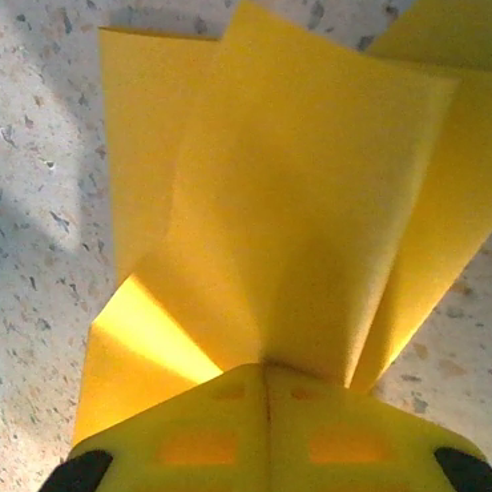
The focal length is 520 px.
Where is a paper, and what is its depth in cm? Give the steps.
Pixel: (307, 185)
Edges: (282, 20), (369, 388)
Span in the image = √((369 − 282)² + (388 − 20)²) = 378 px
Physical span ≈ 5.5 cm
Distance = focal length × physical span ÷ span in the image = 520 × 5.5 ÷ 378 = 7.6 cm
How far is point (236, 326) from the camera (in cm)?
9.0
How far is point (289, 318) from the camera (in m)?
0.082
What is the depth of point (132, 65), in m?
0.088
